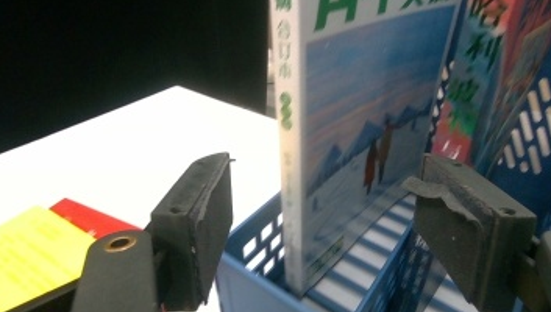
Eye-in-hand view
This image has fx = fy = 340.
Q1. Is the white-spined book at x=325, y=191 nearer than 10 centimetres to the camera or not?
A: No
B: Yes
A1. A

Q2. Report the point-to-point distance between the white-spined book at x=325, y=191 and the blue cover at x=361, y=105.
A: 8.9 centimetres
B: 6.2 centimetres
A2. B

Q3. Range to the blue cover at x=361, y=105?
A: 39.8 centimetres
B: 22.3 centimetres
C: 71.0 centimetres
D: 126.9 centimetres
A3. B

